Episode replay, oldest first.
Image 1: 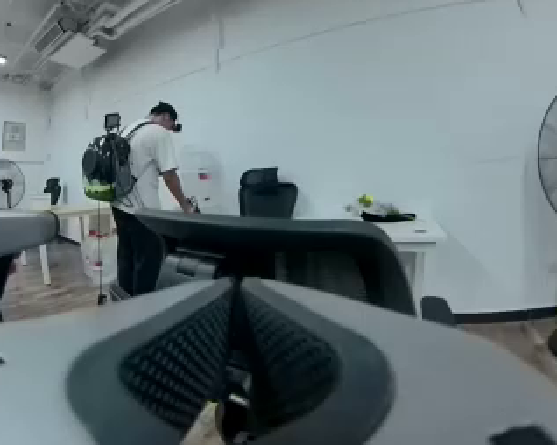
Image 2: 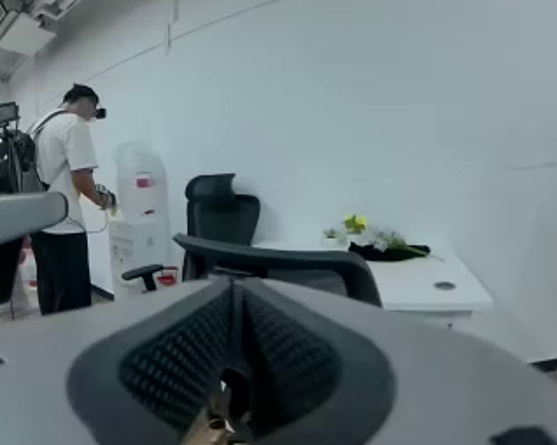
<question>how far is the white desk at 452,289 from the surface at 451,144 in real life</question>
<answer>about 2.3 ft</answer>
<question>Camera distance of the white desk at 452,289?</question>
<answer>about 2.5 ft</answer>
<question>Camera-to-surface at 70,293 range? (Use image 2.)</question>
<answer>about 4.2 ft</answer>
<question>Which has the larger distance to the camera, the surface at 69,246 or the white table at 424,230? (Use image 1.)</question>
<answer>the surface at 69,246</answer>
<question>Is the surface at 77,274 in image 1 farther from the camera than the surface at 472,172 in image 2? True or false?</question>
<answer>true</answer>
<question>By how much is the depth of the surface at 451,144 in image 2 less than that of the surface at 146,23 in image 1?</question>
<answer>4.3 ft</answer>
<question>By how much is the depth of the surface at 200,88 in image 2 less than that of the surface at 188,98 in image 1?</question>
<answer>2.7 ft</answer>
